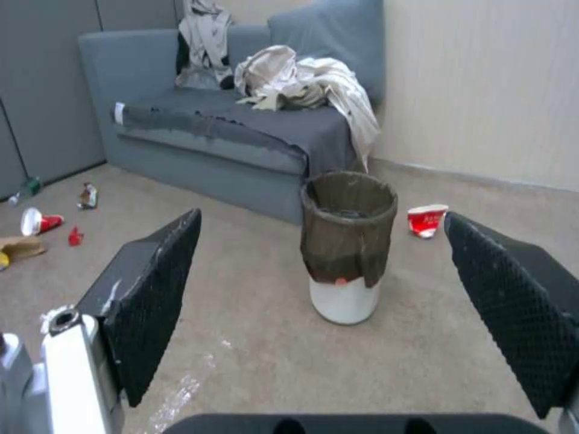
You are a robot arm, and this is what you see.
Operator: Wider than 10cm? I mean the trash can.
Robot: yep
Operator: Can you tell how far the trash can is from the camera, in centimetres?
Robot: 89.6
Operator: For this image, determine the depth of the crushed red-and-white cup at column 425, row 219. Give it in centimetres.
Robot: 109.8
